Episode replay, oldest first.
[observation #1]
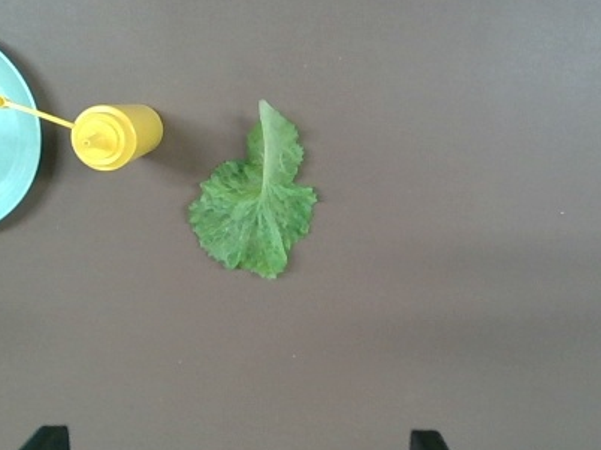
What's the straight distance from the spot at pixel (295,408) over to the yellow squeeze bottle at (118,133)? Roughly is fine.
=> About 364 millimetres
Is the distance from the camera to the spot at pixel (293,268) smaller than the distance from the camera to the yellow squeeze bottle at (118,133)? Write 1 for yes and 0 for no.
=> 0
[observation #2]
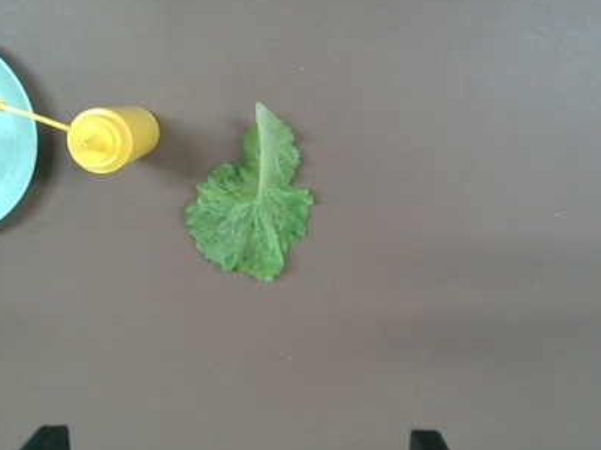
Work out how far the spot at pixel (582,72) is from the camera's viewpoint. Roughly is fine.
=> About 578 millimetres
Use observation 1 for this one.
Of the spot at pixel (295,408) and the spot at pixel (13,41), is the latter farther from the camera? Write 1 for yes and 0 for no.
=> 0
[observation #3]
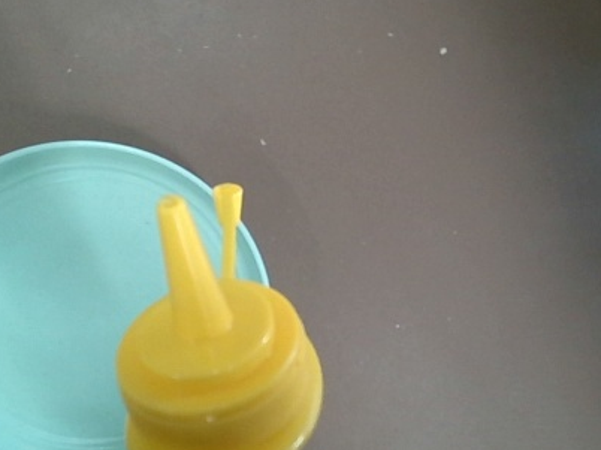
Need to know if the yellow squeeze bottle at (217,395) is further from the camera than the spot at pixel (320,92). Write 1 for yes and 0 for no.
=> 0
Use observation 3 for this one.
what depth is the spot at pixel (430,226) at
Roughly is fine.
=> About 376 millimetres
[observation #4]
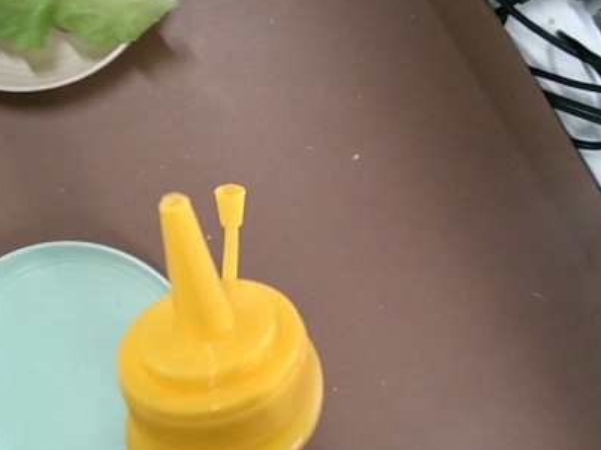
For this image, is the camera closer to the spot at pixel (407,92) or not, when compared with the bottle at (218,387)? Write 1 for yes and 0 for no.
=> 0
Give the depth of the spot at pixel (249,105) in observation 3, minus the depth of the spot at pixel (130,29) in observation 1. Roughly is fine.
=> -204 millimetres
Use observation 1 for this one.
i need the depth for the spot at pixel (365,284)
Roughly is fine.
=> About 605 millimetres
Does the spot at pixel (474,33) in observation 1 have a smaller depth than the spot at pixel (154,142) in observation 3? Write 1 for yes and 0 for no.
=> 0
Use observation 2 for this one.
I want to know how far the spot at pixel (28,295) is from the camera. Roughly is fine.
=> About 584 millimetres
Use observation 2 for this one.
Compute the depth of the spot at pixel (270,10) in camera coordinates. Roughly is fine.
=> About 547 millimetres
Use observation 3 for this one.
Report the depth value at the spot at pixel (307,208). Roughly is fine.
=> About 354 millimetres
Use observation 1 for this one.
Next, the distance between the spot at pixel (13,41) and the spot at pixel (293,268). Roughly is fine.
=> About 346 millimetres
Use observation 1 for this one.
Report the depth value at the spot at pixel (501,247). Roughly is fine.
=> About 606 millimetres
